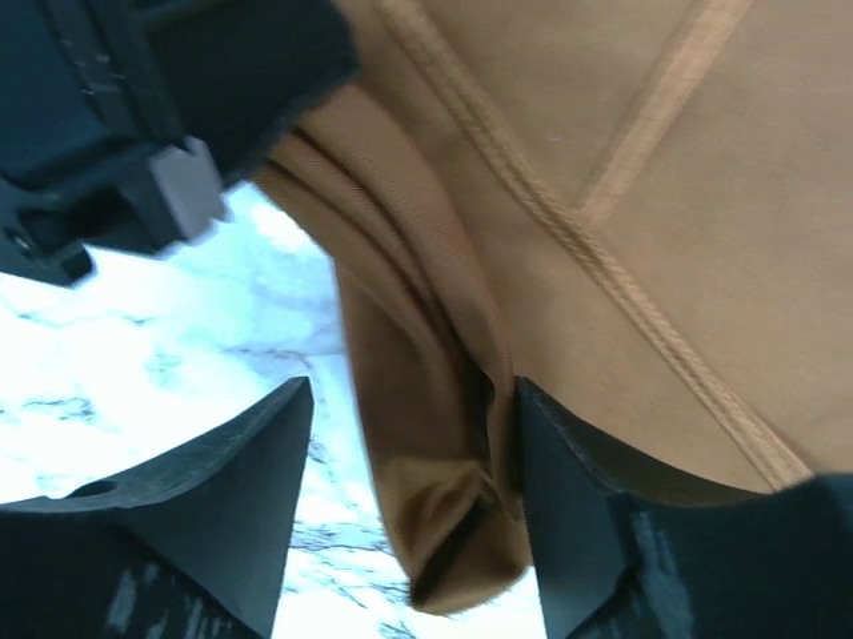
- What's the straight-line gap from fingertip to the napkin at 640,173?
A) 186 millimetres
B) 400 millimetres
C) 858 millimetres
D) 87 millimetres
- D)
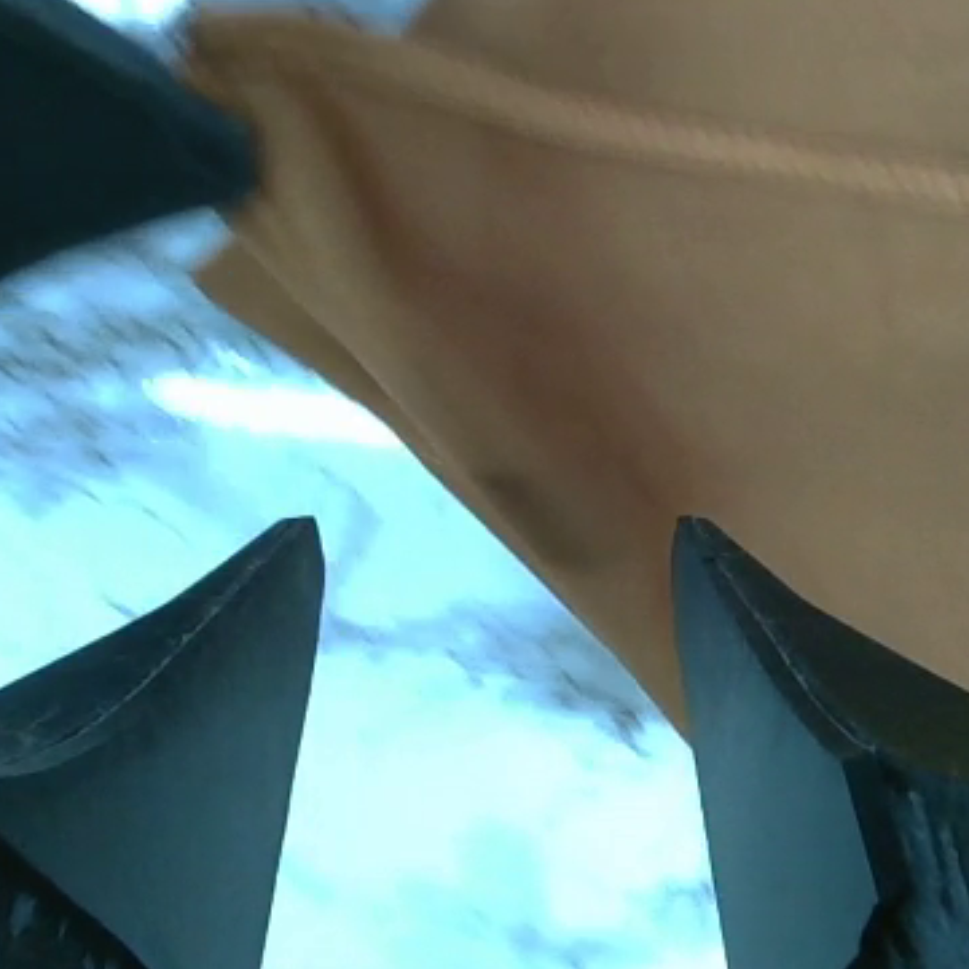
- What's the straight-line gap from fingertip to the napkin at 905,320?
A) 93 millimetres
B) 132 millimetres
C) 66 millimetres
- A)
